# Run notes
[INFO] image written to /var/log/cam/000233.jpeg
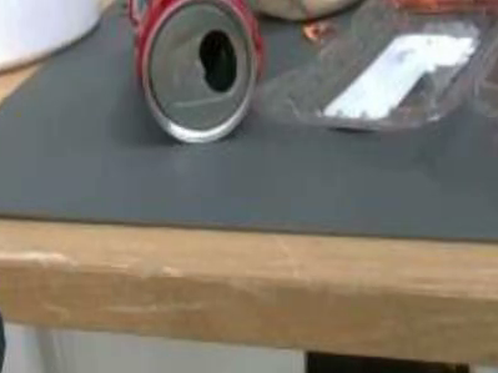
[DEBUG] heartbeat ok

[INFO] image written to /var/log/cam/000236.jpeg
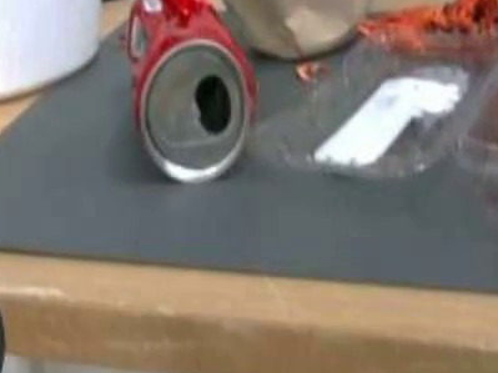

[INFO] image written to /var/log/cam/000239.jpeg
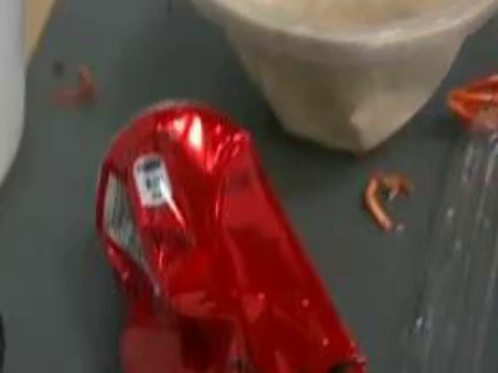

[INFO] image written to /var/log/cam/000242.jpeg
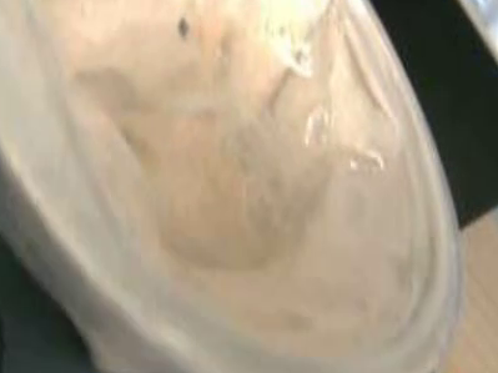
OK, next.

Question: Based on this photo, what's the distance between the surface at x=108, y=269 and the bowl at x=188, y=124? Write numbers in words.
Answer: Twelve centimetres.

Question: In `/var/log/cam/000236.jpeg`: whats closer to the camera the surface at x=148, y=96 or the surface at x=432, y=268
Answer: The surface at x=432, y=268.

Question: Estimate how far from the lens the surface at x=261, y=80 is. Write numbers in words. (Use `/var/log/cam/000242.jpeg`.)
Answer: Twenty-three centimetres.

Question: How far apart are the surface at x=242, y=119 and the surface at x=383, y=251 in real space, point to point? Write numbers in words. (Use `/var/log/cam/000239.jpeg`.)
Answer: Nine centimetres.

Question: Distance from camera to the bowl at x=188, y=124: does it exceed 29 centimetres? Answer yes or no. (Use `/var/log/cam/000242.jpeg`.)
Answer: No.

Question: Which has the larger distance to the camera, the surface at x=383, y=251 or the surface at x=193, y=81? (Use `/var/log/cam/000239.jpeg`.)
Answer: The surface at x=193, y=81.

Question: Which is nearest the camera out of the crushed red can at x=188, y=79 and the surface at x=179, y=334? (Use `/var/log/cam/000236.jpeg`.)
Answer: The surface at x=179, y=334.

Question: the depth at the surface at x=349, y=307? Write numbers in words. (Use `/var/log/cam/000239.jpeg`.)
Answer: Twenty-four centimetres.

